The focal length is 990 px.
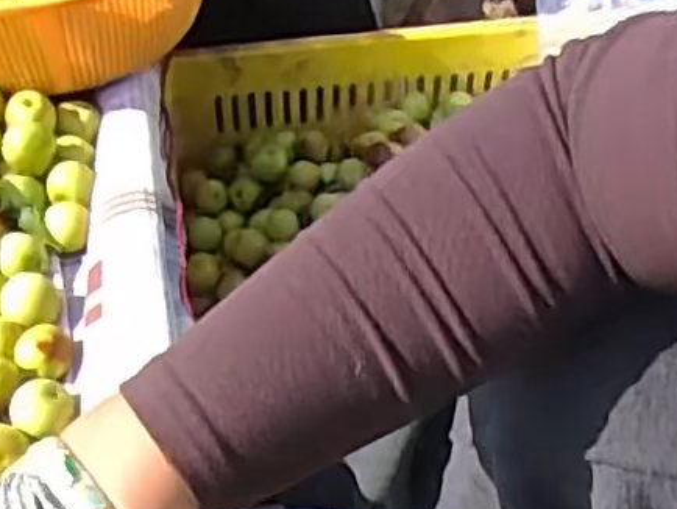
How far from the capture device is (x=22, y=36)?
0.63 m

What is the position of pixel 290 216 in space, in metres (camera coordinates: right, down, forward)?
(-0.044, -0.032, 0.893)

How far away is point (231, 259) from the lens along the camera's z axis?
0.91 m

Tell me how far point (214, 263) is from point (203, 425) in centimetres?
57.9

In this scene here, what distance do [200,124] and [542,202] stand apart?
68.9 centimetres

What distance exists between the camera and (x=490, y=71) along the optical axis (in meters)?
1.00

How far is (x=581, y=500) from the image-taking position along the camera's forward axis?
0.46 m

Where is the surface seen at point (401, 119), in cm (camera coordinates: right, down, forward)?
(5.6, -12.2, 95.1)

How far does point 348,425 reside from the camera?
0.34m

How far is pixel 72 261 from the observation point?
616 mm

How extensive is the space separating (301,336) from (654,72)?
0.447ft

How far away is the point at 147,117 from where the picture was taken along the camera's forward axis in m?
0.68

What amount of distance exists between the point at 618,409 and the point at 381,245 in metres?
0.13

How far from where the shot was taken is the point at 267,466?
0.33 meters

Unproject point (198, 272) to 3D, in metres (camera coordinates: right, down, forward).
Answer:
(-0.124, 0.017, 0.875)

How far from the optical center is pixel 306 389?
0.33 m
